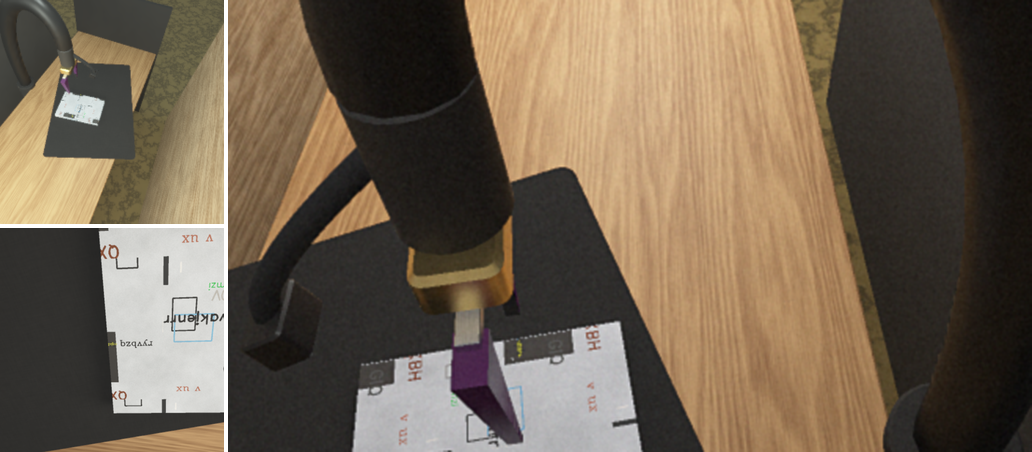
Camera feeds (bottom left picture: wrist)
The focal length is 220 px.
<question>Tell me if the book at [184, 313] is nearer to the camera than 30cm.</question>
<answer>yes</answer>
<question>Next, the distance between pixel [191, 245] and the book at [184, 313]. Answer in cm. No need to be exact. Leave out the unit.</question>
<answer>6</answer>
<question>From the camera's point of view, is pixel [134, 384] more than 50cm away?</question>
<answer>no</answer>
<question>which one closer to camera, pixel [191, 245] or pixel [193, 399]?</question>
<answer>pixel [191, 245]</answer>
<question>Distance between pixel [193, 399] and pixel [155, 229] please
Answer in cm. No need to be exact. Leave out the unit.</question>
<answer>17</answer>
<question>nearer the camera? pixel [169, 341] or pixel [155, 229]</question>
<answer>pixel [155, 229]</answer>
<question>how far away is pixel [128, 353] from the camera in this shot
Answer in cm. No need to be exact. Leave out the unit.</question>
<answer>22</answer>
